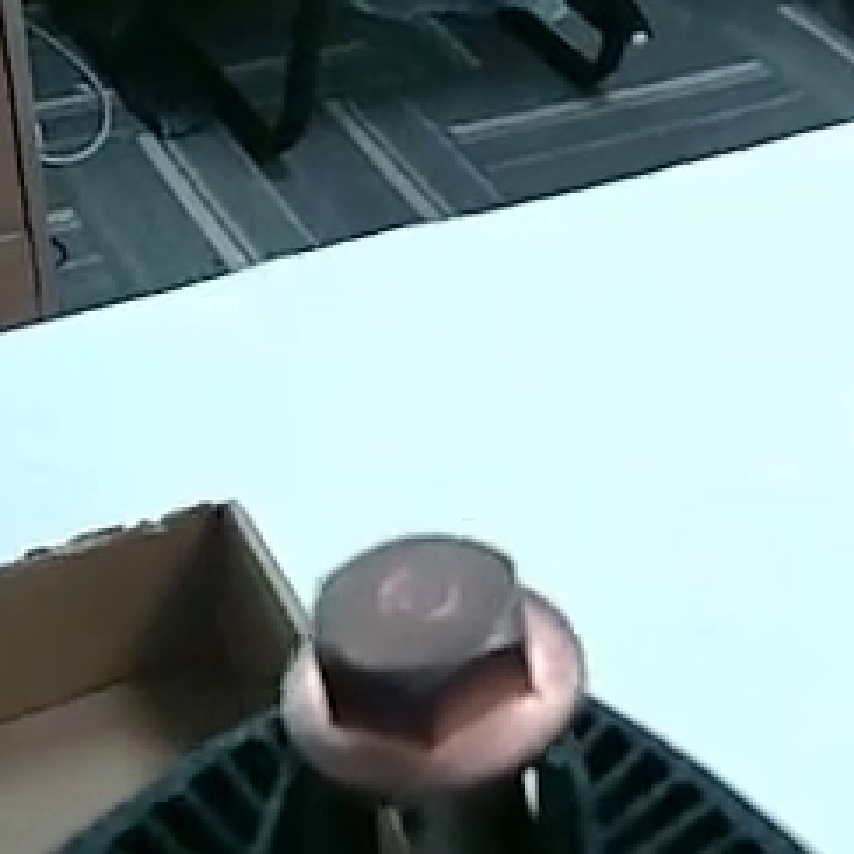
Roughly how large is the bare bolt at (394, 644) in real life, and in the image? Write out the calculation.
True size ≈ 1.5 cm
Opposite edges: (313, 653), (522, 632)
Size in pixels = √((522 − 313)² + (653 − 632)²) = 210 px
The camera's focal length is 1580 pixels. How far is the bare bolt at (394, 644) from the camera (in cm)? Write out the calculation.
Depth = focal length × true size ÷ size in pixels = 1580 × 1.5 ÷ 210 = 11.3 cm
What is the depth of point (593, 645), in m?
0.42
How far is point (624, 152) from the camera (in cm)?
220.3
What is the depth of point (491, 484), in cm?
47.8
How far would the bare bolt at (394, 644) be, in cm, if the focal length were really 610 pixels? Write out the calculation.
Depth = focal length × true size ÷ size in pixels = 610 × 1.5 ÷ 210 = 4.4 cm
